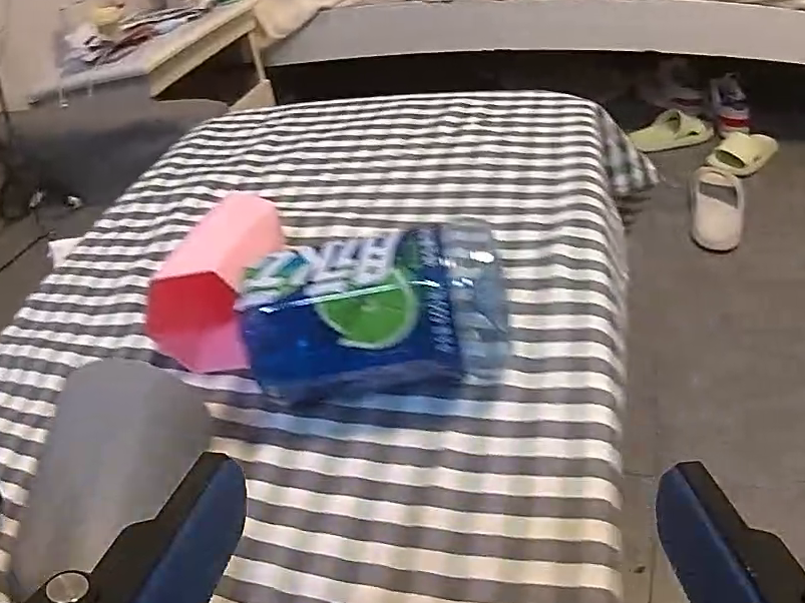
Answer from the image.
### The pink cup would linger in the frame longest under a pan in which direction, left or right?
Left

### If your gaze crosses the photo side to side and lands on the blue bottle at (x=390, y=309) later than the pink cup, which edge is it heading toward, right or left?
Right

